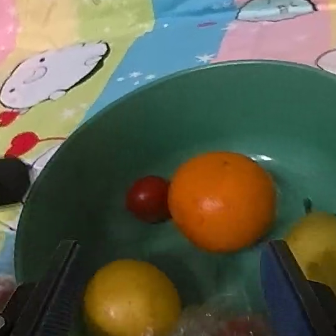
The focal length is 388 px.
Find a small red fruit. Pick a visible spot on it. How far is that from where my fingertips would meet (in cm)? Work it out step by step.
Where the fingertips would meet: at (176, 254), depth ≈ 12.9 cm
Small red fruit: at (149, 199), depth ≈ 25.7 cm
Forward = object depth - fingertip depth = 25.7 - 12.9 = 12.8 cm
Right of the fingertips ≈ -1.7 cm
Down from the fingertips ≈ -0.2 cm
Distance = √(forward² + right² + down²) = √(12.8² + (-1.7)² + (-0.2)²) = 12.9 cm
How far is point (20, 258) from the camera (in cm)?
18.0
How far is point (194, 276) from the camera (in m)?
0.230
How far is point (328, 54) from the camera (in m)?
0.344
